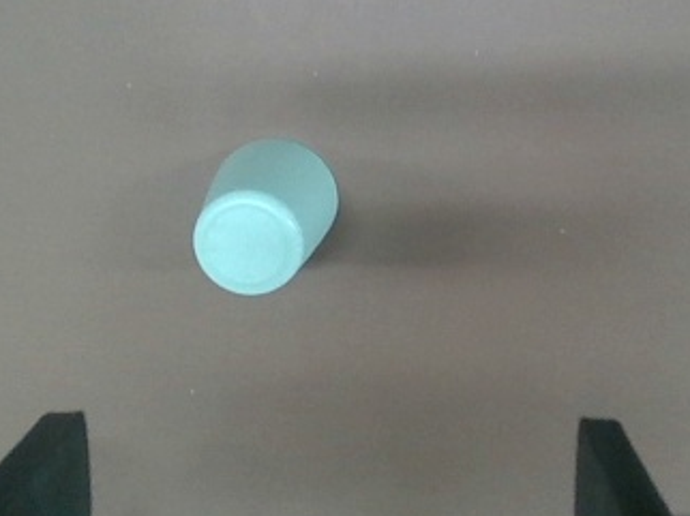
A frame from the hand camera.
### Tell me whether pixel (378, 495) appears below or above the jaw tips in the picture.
below

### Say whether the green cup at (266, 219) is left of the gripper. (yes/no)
yes

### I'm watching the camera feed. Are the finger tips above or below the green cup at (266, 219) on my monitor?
below

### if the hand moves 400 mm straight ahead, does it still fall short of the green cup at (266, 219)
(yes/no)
no

